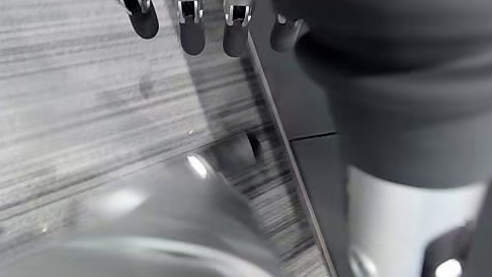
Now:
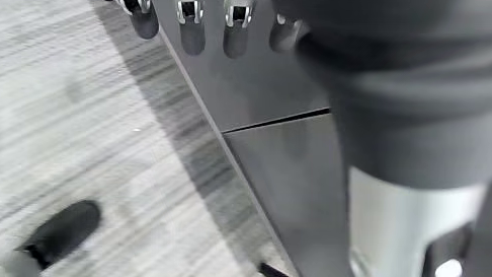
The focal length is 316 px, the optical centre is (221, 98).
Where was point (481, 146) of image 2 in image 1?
on the gripper
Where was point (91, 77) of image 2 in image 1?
[159, 78]
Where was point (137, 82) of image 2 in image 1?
[196, 90]
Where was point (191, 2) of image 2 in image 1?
on the gripper
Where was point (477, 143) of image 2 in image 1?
on the gripper
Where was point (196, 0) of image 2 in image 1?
on the gripper
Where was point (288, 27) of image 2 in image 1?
on the gripper
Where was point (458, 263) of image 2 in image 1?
on the gripper
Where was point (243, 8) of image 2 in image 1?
on the gripper
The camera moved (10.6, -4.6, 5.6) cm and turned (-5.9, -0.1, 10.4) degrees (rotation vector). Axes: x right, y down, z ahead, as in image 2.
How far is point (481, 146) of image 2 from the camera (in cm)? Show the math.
In image 1: it moves with the camera, so can't triangulate
Estimated depth ≈ 6.7 cm
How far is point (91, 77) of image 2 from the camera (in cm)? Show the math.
In image 1: (159, 78)
Lens distortion: small
Without the rotation = (159, 78) rotated by (5.9, 0.1, -10.4) degrees = (153, 57)
Shift in x = 153 - 91 = 62 px
Pixels from centre = 153 - 221 = -68 px
Depth = (focal length * move right - pixels from centre * move ahead) / shift = (316 * 10.6 - (-68) * 5.6) / 62 = (3349.6 - (-380.8)) / 62 = 3730.4 / 62 = 60.2 cm
